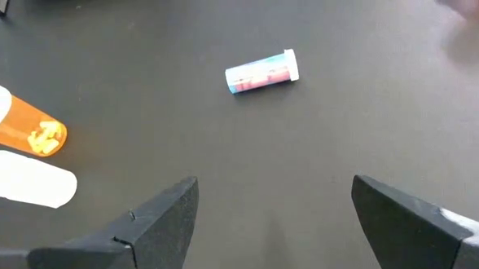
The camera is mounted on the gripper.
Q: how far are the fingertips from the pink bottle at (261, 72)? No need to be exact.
About 15 centimeters straight-line.
